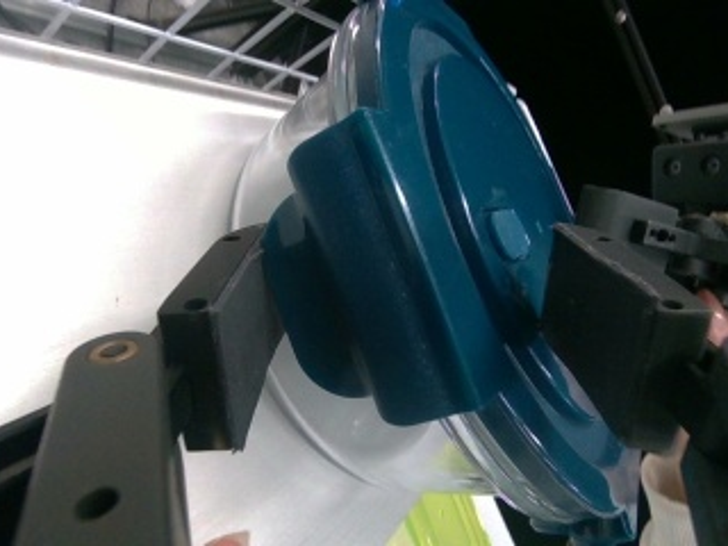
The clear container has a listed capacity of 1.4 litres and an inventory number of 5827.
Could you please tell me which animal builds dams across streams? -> The beaver
Does point (626,37) sit beyond the 23 inches mark from the camera? True or false? -> true
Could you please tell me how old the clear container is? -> Sorry, the photo can't show that.
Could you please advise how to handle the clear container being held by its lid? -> Please support the container from below while lifting it, in case the lid comes loose.
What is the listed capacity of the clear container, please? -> The listed capacity of the clear container is 1.4 litres.
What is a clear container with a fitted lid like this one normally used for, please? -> Storing food or small items
How far from point (715,208) is the dark blue lid at pixel (467,217) in inches? -> 7.4 inches
